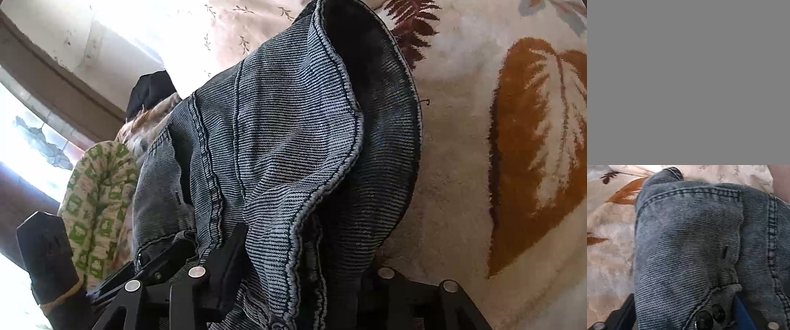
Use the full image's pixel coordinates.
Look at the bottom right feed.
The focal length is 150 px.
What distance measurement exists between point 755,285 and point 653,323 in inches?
3.38

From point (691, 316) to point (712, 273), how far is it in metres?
0.03

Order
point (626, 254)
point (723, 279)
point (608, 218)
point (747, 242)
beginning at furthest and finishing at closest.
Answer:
point (608, 218) → point (626, 254) → point (747, 242) → point (723, 279)

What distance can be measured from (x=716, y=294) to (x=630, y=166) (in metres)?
0.28

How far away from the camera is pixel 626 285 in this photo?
125mm

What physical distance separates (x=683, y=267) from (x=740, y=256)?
0.06 metres

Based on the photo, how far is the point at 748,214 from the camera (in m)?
0.13

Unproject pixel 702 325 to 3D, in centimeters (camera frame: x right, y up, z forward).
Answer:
(0.8, -4.1, 7.2)

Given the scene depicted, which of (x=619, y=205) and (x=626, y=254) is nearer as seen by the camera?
(x=626, y=254)

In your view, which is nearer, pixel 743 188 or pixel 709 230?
pixel 709 230

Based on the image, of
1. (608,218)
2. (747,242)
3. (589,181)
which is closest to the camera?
(747,242)

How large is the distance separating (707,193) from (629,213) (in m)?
0.12

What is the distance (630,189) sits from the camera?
229mm

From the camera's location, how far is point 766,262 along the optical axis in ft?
0.40

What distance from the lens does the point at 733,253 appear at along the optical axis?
11.3cm

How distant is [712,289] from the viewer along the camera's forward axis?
0.286ft

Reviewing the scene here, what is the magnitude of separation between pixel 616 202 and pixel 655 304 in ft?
0.60

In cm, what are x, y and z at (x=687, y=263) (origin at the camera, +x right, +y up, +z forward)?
(-0.1, -0.9, 8.4)

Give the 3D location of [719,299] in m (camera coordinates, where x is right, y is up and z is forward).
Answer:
(0.020, -0.032, 0.089)

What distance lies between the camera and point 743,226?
0.412 ft

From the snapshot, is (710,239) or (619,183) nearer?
(710,239)

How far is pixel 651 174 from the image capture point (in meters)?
0.26

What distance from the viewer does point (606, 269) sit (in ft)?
0.42
